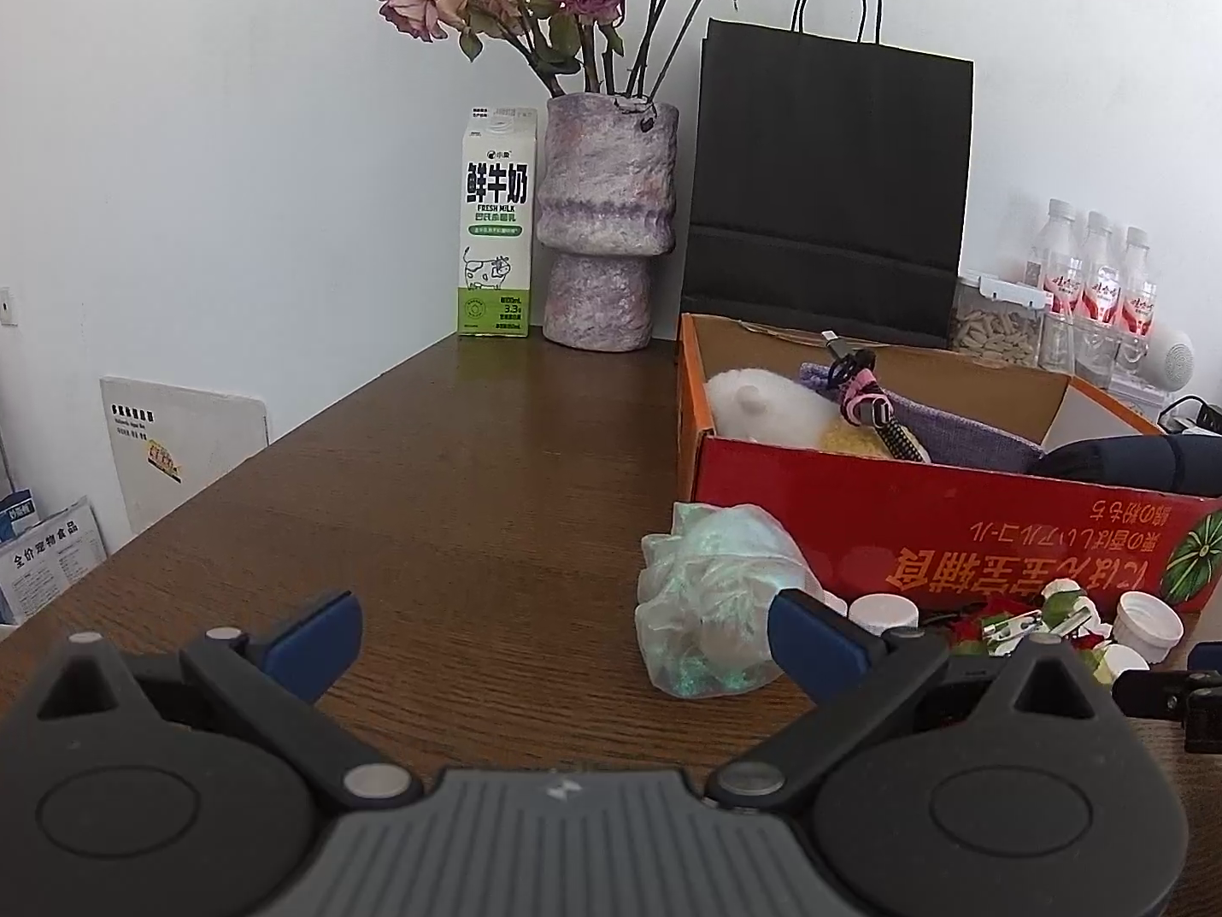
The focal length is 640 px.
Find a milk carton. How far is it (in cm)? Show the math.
Location: (496, 225)
Endpoints: (460, 220), (532, 223)
Span in the image = √((532 − 460)² + (223 − 220)²) = 72 px
Real span ≈ 7.1 cm
Distance from the camera = focal length × real span ÷ span in the image = 640 × 7.1 ÷ 72 = 63.1 cm
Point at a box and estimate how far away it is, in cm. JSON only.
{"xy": [956, 524], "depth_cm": 21.9}
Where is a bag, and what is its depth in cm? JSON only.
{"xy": [713, 601], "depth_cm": 18.4}
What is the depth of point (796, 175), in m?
0.508
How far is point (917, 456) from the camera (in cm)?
25.9
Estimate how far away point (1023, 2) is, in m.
0.449
